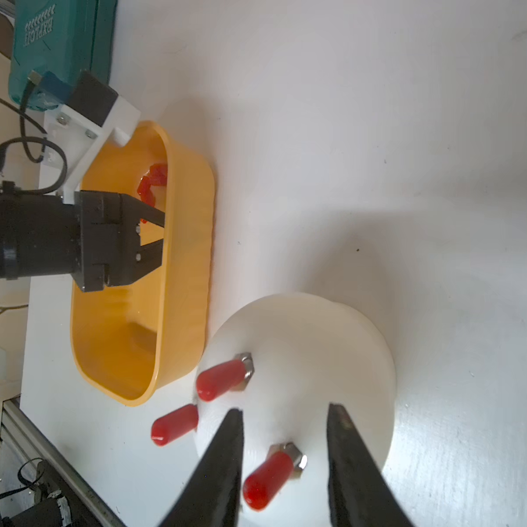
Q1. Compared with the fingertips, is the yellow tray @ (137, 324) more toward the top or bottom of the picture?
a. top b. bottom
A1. a. top

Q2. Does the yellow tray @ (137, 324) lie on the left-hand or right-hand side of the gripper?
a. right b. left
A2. b. left

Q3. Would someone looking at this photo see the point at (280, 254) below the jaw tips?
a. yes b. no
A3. b. no

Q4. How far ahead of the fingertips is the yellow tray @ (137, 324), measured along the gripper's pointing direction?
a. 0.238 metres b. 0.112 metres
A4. a. 0.238 metres

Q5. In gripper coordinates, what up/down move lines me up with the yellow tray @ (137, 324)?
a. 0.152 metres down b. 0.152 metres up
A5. a. 0.152 metres down

